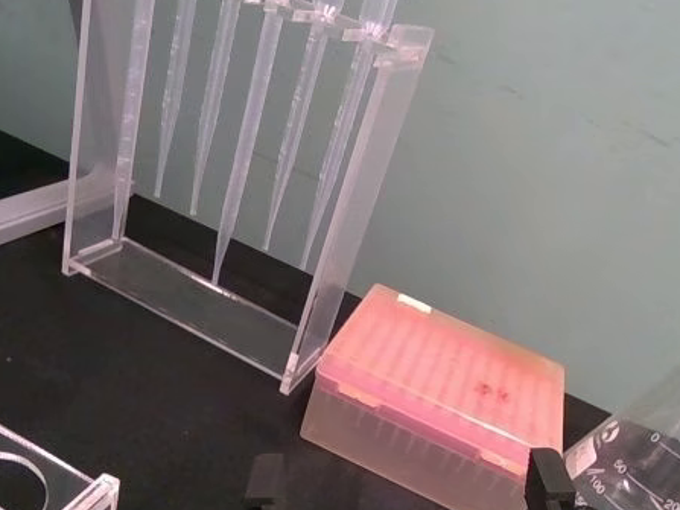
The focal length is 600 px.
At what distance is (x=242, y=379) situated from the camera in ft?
1.04

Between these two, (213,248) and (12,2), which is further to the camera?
(12,2)

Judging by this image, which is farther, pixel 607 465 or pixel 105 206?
pixel 105 206

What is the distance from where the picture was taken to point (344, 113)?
0.28 meters

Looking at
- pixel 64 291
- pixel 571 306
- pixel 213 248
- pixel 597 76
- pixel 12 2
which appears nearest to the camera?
pixel 64 291

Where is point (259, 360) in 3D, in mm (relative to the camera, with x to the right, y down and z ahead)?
(-45, 59, 334)

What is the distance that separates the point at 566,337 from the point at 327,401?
0.51m

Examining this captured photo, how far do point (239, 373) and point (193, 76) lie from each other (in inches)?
20.94

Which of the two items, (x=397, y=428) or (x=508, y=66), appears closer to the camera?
(x=397, y=428)

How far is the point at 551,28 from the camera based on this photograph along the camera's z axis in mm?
589

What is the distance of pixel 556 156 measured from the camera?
631mm

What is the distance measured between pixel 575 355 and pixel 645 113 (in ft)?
0.95

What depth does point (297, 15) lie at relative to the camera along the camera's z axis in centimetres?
26.5

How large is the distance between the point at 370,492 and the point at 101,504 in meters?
0.15

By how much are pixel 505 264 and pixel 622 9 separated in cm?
28.6

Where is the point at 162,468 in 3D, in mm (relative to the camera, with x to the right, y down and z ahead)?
(-77, 92, 257)

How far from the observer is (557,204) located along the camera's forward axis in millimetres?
649

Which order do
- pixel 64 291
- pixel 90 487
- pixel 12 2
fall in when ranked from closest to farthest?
pixel 90 487 → pixel 64 291 → pixel 12 2

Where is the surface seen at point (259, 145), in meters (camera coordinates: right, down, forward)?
(-0.099, -0.136, 0.757)

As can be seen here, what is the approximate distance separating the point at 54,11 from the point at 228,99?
0.871ft

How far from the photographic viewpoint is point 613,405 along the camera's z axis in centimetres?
70.7

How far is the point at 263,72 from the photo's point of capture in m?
0.29

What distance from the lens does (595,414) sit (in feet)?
1.28
